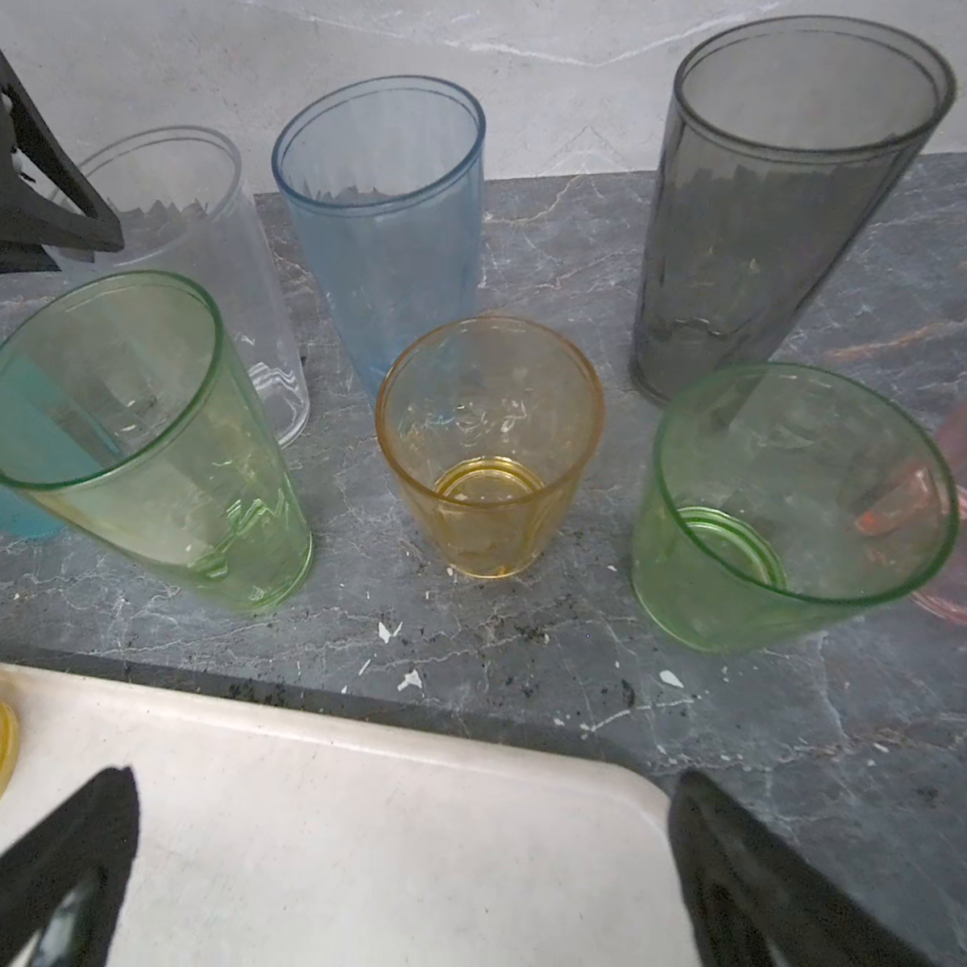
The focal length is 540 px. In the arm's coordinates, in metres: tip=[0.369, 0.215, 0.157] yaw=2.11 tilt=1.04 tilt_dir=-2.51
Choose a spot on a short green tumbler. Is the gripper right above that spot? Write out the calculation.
Short green tumbler: at (116, 414)
Where the gripper would land: (462, 831)
Error right in the image ≈ -0.121 m
Error up in the image ≈ 0.125 m
Image right, in the arm's axes = (cos(yaw), sin(yaw)) = (cos(2.11), sin(2.11)) = (-0.513, 0.858)
Image up, in the arm's axes = (-sin(yaw), cos(yaw)) = (-0.858, -0.513)
Move = error right × image right + error up × image up = -0.121 × (-0.513, 0.858) + 0.125 × (-0.858, -0.513) = (-0.045, -0.168) m
Goal = tip + move = (0.369, 0.215) + (-0.045, -0.168) = (0.324, 0.047) m
Length of the move = √((-0.045)² + (-0.168)²) = 0.174 m
Lined up (within 0.02 m)? 0.174 ≥ 0.02, so no
